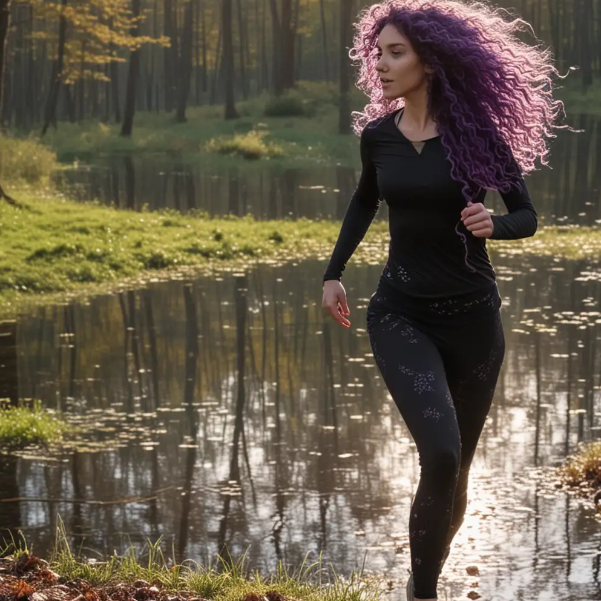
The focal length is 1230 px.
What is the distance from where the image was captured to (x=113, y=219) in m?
19.9

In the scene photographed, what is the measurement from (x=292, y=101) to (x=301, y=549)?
134 feet

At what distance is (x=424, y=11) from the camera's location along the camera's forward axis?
4.93 meters

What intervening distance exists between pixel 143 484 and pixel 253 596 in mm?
2745

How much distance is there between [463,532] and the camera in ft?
22.5

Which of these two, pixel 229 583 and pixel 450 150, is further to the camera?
pixel 229 583

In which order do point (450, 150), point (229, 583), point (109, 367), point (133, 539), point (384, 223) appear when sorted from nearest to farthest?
point (450, 150), point (229, 583), point (133, 539), point (109, 367), point (384, 223)

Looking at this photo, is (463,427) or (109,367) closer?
(463,427)

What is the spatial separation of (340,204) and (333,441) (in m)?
16.7

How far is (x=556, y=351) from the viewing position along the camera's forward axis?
37.4ft

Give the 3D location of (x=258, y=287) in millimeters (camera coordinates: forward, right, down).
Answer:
(15376, -523, -160)

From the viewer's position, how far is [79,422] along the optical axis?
9.32m

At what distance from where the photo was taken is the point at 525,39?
72.7 m

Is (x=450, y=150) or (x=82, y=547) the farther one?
(x=82, y=547)

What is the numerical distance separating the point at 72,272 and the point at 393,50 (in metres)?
11.5

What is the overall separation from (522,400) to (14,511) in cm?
428

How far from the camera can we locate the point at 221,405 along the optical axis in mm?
9879

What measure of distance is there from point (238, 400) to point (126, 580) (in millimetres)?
4401

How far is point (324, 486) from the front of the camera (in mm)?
7726

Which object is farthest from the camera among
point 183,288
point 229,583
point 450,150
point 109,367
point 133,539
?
point 183,288

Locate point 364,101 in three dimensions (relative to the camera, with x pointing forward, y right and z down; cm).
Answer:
(4755, 247, -772)

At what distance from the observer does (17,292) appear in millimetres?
14673

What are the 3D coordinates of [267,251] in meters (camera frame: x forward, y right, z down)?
(18.20, -0.49, -0.73)
